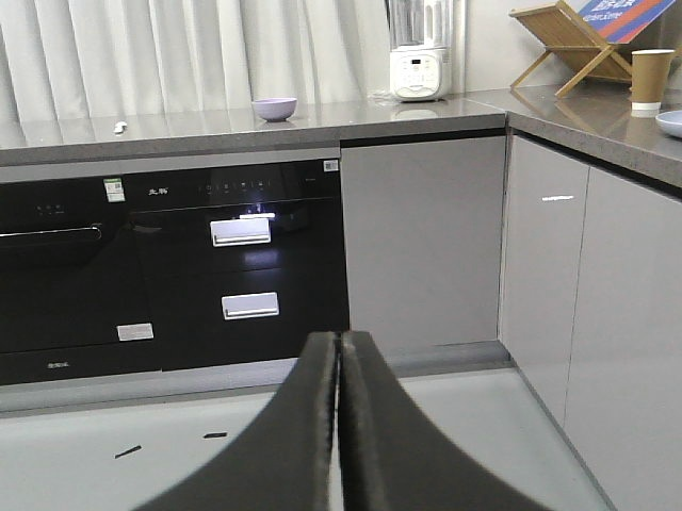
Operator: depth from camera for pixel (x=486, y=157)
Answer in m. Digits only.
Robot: 1.460
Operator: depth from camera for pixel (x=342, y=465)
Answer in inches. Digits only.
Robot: 4.1
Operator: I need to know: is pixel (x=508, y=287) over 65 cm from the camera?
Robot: yep
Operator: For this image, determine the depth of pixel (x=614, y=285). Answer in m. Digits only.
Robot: 0.980
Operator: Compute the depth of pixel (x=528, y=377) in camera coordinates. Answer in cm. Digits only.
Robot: 143.9
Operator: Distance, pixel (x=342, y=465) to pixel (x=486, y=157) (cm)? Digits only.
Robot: 144.0
